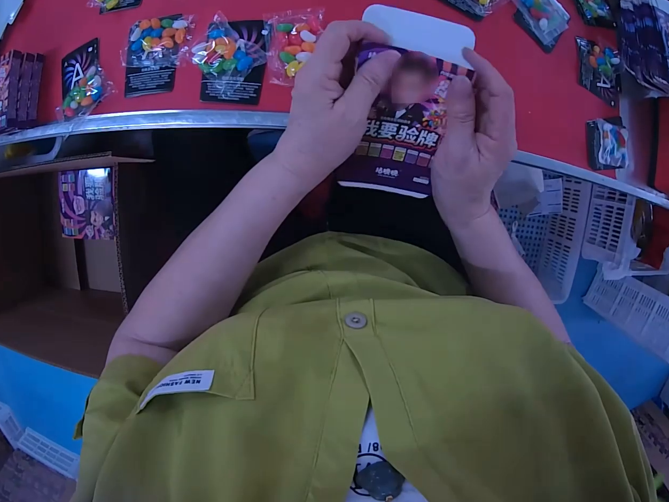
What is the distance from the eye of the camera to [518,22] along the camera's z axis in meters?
0.253

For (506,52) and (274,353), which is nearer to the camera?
(274,353)

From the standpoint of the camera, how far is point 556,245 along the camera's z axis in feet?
3.141

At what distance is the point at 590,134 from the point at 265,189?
14.96 inches

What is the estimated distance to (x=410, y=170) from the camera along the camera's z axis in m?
0.264

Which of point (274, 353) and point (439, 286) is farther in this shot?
point (439, 286)

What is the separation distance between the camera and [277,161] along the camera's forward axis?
8.99 inches

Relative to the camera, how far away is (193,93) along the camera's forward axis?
0.882 ft

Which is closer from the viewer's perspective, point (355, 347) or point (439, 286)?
point (355, 347)

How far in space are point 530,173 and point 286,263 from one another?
3.107ft

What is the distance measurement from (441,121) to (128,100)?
30.3 cm

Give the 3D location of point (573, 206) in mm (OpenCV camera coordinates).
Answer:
(799, -145, 881)

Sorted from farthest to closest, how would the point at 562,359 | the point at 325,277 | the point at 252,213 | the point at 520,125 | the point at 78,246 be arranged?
the point at 78,246 > the point at 520,125 > the point at 325,277 > the point at 252,213 > the point at 562,359

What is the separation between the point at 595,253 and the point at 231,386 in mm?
1068

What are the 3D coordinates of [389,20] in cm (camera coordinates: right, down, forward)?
(3.8, -16.2, 18.8)

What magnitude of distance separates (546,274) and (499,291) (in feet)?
3.101

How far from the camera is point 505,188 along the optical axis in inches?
36.24

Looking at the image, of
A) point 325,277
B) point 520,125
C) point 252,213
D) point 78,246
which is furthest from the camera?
point 78,246

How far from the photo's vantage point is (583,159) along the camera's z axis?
303 mm

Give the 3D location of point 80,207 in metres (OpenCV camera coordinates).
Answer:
(-0.617, -0.100, 0.617)

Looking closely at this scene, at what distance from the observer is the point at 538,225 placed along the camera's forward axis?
1.010 m

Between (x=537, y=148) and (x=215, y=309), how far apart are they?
0.358m

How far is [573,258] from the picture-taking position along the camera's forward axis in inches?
34.27
